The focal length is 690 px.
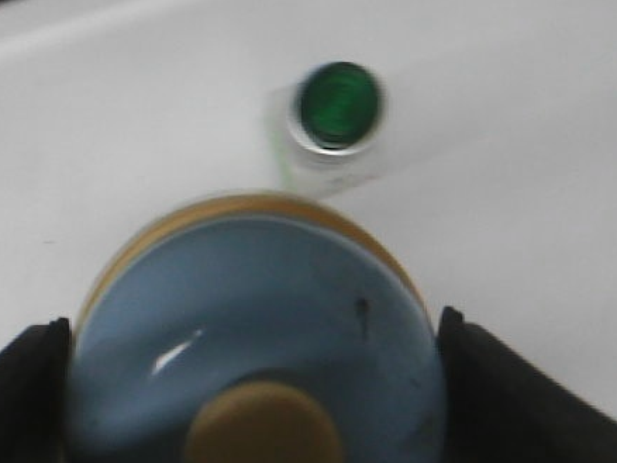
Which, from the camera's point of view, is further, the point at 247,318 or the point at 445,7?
the point at 445,7

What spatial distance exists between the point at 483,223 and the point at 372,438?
7.48 inches

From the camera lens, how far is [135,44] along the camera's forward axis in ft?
0.86

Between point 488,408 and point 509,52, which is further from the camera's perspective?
point 509,52

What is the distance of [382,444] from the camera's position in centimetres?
9.2

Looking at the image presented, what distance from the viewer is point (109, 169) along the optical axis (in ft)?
0.84

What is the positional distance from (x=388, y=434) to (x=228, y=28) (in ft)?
0.68

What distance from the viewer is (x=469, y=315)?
0.27 m

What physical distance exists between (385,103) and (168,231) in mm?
182

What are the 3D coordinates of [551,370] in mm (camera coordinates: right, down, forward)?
(89, 51, 267)

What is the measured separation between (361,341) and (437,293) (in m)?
0.18

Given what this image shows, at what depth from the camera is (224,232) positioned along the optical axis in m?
0.10

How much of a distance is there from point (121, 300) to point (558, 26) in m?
0.24

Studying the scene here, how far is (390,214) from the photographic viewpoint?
267 millimetres

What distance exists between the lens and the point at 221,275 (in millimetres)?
92

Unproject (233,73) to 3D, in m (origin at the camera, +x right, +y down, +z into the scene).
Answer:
(-0.029, -0.061, 0.265)

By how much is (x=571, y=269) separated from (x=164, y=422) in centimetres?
21.8

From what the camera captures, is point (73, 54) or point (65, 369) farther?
point (73, 54)

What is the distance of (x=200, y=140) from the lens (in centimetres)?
26.1

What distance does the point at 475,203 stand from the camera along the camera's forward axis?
0.27 m

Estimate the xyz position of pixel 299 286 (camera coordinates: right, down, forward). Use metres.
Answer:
(-0.001, 0.007, 0.093)
